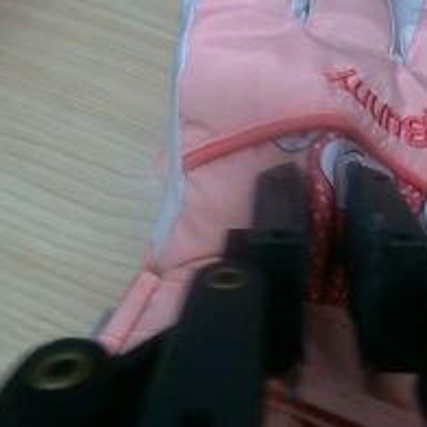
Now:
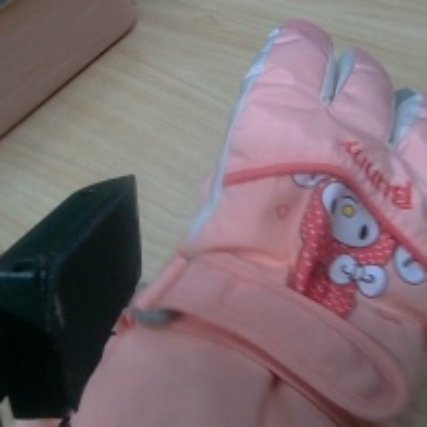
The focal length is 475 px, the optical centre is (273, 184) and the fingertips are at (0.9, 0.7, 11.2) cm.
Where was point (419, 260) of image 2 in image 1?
out of view
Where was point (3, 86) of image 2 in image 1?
out of view
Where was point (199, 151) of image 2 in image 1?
[144, 93]
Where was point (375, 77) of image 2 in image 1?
out of view
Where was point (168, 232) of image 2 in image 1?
[120, 197]
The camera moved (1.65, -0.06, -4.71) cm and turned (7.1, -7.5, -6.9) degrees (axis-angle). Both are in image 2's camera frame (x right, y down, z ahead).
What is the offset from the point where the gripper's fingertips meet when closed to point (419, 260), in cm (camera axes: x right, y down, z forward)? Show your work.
In image 1: out of view, so can't triangulate
Estimated depth ~ 15.3 cm
Right of the camera = (x - centre x) * depth / focal length = (419 - 273) * 15.3 / 475 = 4.7 cm
Down from the camera = (y - centre y) * depth / focal length = (260 - 184) * 15.3 / 475 = 2.4 cm
From the fingertips = (right, down, depth) - fingertips = (4.7, 2.4, 15.3) - (0.9, 0.7, 11.2) = (3.8, 1.7, 4.1) cm
If I closed now, would that point be between the fingertips? no
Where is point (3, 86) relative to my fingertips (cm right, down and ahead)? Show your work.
In image 1: out of view, so can't triangulate
Estimated depth ~ 29.5 cm
Right of the camera ~ -16.9 cm
Down from the camera ~ -6.2 cm
From the fingertips = (right, down, depth) - fingertips = (-16.9, -6.2, 29.5) - (0.9, 0.7, 11.2) = (-17.8, -6.9, 18.3) cm
If I closed now, would that point be between the fingertips? no
